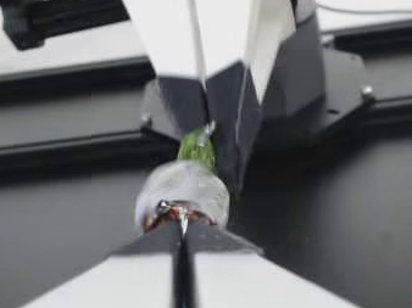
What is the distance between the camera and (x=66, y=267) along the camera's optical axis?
1.757 feet

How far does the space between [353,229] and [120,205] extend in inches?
7.07

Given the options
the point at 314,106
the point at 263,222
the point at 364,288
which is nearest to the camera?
the point at 364,288

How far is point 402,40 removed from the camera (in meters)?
0.772

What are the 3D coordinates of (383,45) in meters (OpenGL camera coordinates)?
(0.172, 0.105, -0.768)

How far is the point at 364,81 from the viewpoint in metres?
0.655

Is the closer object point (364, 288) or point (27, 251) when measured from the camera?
point (364, 288)

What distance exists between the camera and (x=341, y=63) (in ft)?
2.267

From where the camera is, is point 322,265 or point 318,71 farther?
point 318,71

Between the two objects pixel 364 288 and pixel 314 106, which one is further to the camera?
pixel 314 106

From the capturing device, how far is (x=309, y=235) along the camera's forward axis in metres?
0.524

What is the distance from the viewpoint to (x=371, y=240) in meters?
0.508

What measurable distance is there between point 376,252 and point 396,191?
0.070 meters

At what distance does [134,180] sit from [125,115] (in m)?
0.121

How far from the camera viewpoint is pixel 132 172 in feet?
2.086

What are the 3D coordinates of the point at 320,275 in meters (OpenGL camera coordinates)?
(0.072, -0.077, -0.487)

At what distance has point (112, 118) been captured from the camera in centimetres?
72.7

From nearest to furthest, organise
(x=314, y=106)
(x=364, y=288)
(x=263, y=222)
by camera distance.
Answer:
1. (x=364, y=288)
2. (x=263, y=222)
3. (x=314, y=106)

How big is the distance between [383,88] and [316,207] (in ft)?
0.616

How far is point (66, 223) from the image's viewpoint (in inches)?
23.00

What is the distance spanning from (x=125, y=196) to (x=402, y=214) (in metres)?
0.210

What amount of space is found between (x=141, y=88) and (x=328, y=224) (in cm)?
30.7

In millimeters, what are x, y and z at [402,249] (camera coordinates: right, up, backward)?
(126, -61, -496)
